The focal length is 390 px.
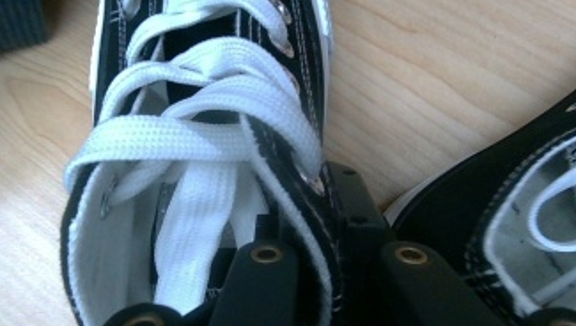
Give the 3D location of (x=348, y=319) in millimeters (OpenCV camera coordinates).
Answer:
(13, 34, 82)

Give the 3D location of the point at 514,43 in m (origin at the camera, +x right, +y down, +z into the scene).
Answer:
(0.109, -0.057, 0.189)

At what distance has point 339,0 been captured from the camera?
0.638 ft

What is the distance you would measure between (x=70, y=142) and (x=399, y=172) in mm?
147

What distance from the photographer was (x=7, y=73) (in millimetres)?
179

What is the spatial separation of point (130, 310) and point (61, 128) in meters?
0.142

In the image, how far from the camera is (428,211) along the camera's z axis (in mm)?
113

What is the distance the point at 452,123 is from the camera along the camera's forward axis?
0.176 meters

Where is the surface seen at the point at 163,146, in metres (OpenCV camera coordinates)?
(-0.026, -0.004, 0.081)

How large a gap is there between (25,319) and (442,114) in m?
0.196

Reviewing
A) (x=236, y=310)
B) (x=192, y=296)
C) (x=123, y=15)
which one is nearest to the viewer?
(x=236, y=310)

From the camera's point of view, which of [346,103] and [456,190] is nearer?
[456,190]

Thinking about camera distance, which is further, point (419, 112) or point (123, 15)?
point (419, 112)

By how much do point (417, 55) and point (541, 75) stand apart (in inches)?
2.29

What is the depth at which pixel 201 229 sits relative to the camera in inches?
3.73

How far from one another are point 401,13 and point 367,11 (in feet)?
0.054

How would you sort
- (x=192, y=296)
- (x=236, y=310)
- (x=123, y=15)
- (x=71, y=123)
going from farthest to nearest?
(x=71, y=123) > (x=123, y=15) > (x=192, y=296) > (x=236, y=310)

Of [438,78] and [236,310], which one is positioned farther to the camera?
[438,78]

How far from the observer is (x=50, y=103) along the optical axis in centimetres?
17.5

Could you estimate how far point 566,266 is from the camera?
0.121 m

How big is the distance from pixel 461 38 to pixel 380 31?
39 millimetres

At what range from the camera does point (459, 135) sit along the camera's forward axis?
0.572 ft

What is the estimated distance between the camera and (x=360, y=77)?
0.597ft
